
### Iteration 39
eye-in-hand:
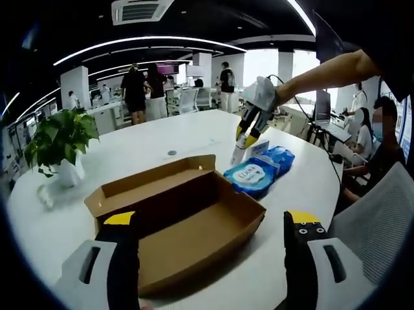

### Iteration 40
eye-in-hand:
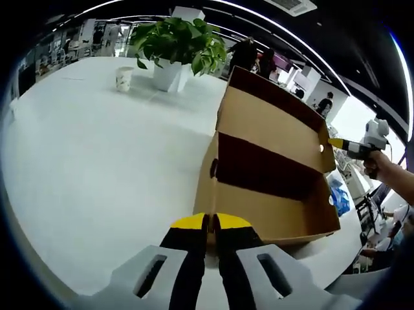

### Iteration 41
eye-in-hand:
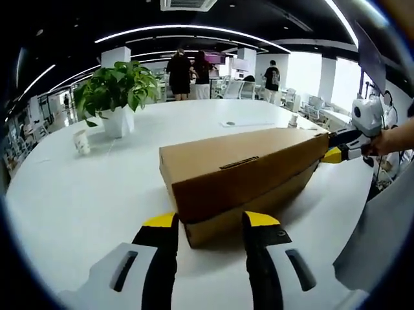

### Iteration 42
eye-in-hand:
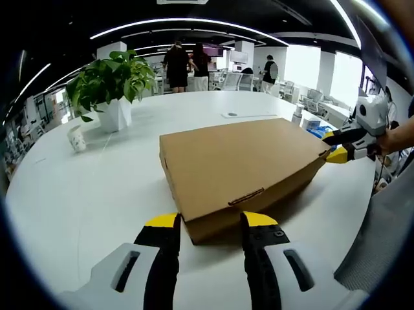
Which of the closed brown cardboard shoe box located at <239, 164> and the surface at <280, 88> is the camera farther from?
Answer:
The surface at <280, 88>, it's more distant.
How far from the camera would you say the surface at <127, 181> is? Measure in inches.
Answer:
It's about 9.5 in away.
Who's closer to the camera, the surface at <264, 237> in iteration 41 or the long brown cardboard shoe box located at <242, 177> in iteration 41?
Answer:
The surface at <264, 237> in iteration 41 is the nearer one.
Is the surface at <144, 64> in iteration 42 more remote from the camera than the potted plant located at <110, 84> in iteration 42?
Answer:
yes
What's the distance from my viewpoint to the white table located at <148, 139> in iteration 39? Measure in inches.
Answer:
Roughly 27.0 in.
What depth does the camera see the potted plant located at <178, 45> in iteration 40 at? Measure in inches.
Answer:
The camera is 12.1 in from the potted plant located at <178, 45> in iteration 40.
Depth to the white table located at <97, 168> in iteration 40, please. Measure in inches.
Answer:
7.0 in.
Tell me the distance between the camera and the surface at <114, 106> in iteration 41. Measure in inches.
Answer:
Around 14.2 in.
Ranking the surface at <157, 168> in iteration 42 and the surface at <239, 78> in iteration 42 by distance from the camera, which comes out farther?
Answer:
The surface at <239, 78> in iteration 42 is the more distant one.
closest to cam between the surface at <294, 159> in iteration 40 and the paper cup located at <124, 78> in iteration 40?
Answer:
The surface at <294, 159> in iteration 40 sits closer.
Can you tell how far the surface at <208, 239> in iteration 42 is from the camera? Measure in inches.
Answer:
I'd say 6.5 in.
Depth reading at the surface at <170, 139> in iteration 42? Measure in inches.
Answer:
Approximately 7.4 in.
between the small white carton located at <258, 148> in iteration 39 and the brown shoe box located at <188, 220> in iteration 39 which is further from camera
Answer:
It's the small white carton.
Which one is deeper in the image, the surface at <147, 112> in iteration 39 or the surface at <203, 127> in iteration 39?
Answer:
It would be the surface at <147, 112> in iteration 39.
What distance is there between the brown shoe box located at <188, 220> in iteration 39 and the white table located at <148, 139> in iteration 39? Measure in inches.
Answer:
Estimated: 21.5 in.
